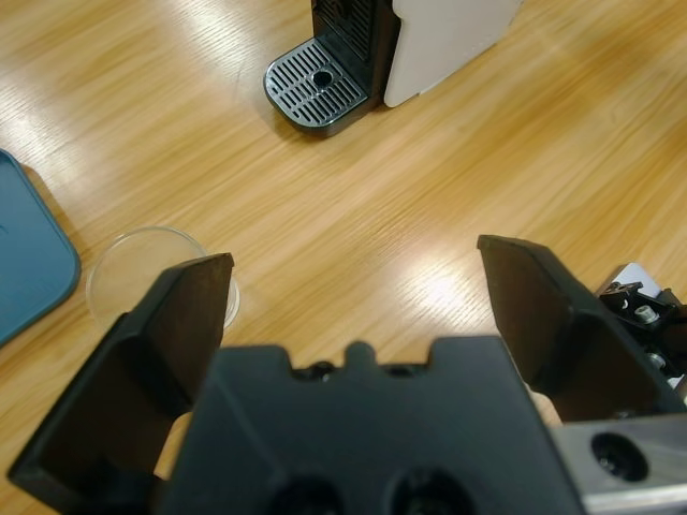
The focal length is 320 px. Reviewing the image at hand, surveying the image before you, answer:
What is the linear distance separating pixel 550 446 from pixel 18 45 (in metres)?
0.526

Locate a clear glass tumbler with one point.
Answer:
[134, 263]

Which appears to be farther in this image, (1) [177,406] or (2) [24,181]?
(2) [24,181]

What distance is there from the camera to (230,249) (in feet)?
0.944

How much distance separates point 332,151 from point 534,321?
275 millimetres

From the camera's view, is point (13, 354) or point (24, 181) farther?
point (24, 181)

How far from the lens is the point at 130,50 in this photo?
0.315 meters

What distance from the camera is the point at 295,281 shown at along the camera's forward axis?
288 mm

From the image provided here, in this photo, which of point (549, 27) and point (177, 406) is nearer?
point (177, 406)

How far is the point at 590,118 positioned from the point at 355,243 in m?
0.307

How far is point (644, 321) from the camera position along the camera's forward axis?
0.889ft

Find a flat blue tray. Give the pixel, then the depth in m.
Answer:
[28,259], 0.265 m

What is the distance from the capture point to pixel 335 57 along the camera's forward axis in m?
0.303

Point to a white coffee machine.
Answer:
(439,37)

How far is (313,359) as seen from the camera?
0.906 ft

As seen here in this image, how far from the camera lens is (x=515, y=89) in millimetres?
351

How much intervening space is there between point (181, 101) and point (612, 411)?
1.263ft

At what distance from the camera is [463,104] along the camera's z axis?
1.118 feet

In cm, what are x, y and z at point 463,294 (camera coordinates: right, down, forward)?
(10.6, 1.5, 30.0)

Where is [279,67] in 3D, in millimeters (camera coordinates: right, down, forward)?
(-67, -198, 299)
